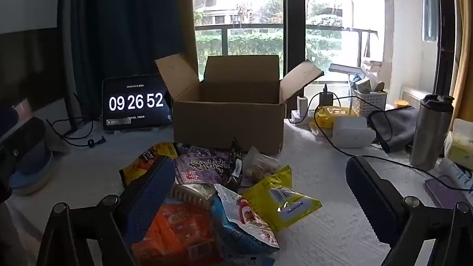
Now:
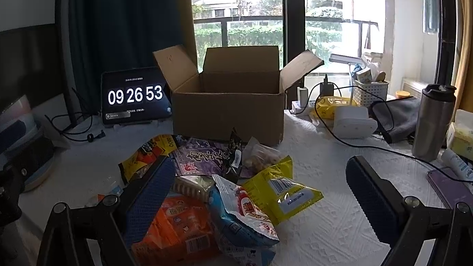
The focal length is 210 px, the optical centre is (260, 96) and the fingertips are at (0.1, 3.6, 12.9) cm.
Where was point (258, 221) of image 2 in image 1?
[259, 229]
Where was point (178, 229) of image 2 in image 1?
[180, 236]
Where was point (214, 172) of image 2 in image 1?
[215, 181]
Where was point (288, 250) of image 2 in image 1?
[287, 257]
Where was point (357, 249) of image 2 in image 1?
[355, 256]
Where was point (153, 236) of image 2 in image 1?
[155, 242]
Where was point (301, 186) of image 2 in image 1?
[300, 195]
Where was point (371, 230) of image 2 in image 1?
[370, 233]
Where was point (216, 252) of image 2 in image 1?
[218, 259]
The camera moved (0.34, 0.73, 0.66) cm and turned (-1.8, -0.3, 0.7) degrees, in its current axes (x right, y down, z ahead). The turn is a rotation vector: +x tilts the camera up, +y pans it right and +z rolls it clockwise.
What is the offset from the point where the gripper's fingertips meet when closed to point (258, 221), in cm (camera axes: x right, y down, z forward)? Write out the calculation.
In image 1: (259, 229)
Lens distortion: too large to triangulate
Depth ≈ 19.2 cm
Right of the camera ≈ -0.2 cm
Down from the camera ≈ 13.2 cm
Offset = (right, down, depth) − fingertips = (-0.2, 13.2, 19.2) − (0.1, 3.6, 12.9) = (-0.3, 9.6, 6.3) cm
Is that point where the fingertips would close? no
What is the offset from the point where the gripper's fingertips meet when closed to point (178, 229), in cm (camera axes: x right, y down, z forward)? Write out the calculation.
In image 1: (180, 236)
Lens distortion: too large to triangulate
Depth ≈ 20.3 cm
Right of the camera ≈ -10.0 cm
Down from the camera ≈ 16.2 cm
Offset = (right, down, depth) − fingertips = (-10.0, 16.2, 20.3) − (0.1, 3.6, 12.9) = (-10.1, 12.6, 7.4) cm
Is that point where the fingertips would close? no
